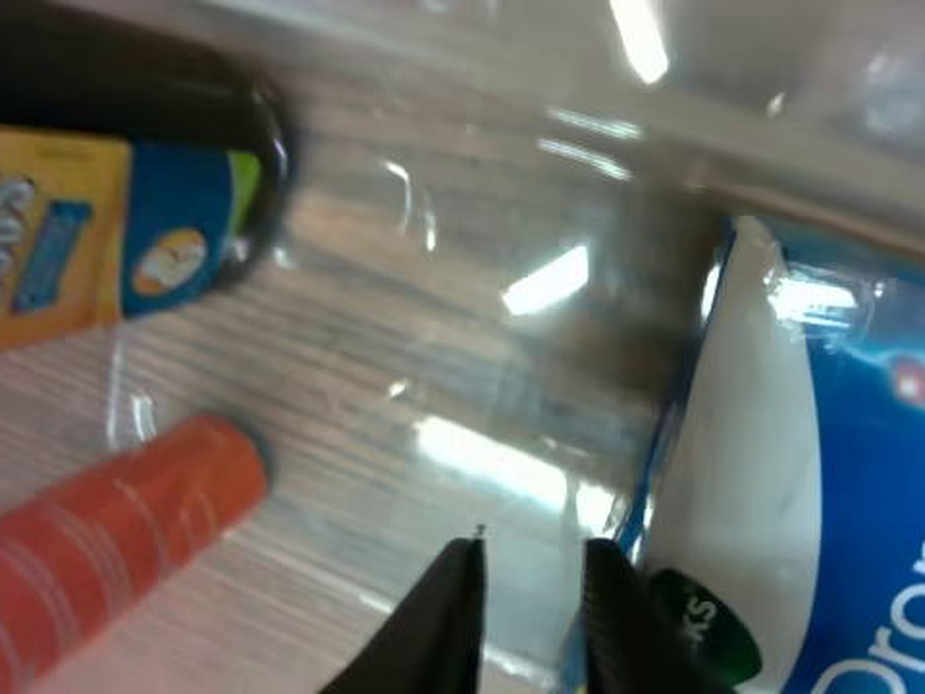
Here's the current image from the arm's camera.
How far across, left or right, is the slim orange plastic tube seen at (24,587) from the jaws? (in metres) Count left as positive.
0.074
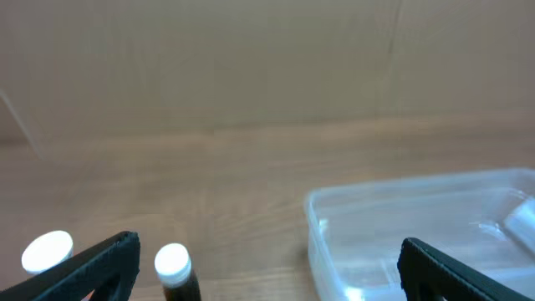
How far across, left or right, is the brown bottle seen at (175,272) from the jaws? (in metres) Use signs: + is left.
0.080
